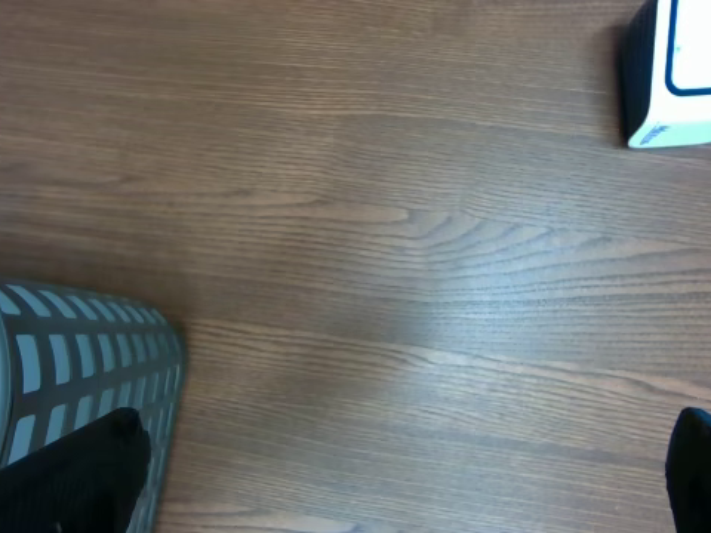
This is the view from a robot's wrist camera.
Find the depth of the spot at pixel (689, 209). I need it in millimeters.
Roughly 423 millimeters.
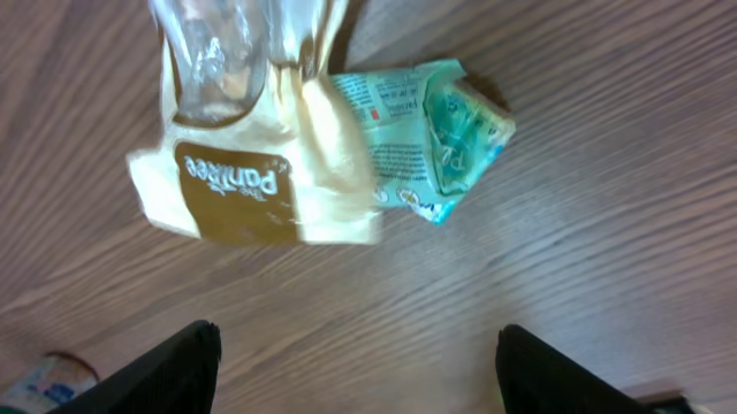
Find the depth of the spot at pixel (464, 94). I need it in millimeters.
Roughly 189 millimeters.
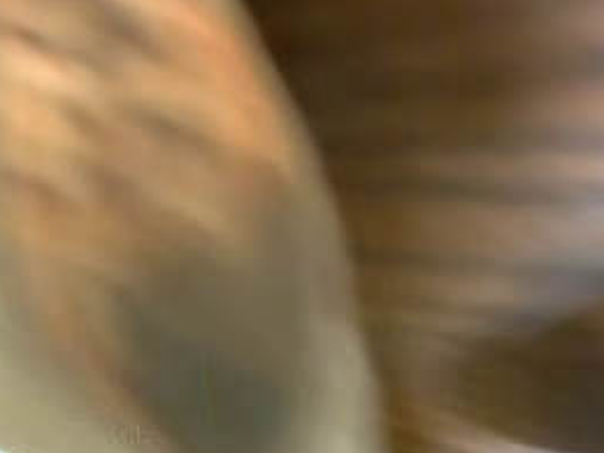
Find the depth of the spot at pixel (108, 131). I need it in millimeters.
Roughly 88 millimeters.
